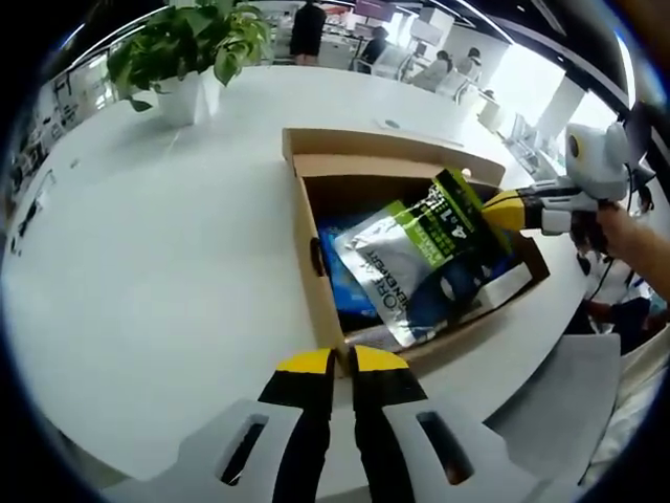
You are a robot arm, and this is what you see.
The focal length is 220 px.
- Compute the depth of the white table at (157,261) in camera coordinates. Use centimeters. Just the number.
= 19.1
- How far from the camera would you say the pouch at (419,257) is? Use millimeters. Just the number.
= 195
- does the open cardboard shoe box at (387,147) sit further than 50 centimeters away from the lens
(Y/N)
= N
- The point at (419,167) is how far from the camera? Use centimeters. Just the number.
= 35.3
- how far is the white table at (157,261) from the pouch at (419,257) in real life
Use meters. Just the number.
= 0.286
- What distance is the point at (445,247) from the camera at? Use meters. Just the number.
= 0.196
